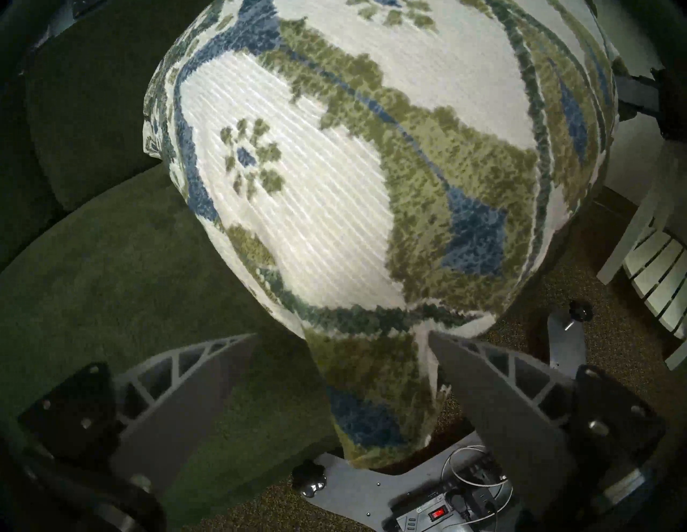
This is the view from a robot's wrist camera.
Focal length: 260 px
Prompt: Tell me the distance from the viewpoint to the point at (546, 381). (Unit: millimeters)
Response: 64 mm.

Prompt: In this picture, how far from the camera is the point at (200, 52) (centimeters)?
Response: Roughly 11.8 cm.

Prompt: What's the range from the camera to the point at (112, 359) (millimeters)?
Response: Estimated at 184 mm.

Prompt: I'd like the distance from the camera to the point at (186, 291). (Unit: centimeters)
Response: That's 22.1 cm.

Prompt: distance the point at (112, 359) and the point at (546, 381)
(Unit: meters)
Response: roughly 0.279 m

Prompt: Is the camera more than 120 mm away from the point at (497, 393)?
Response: no

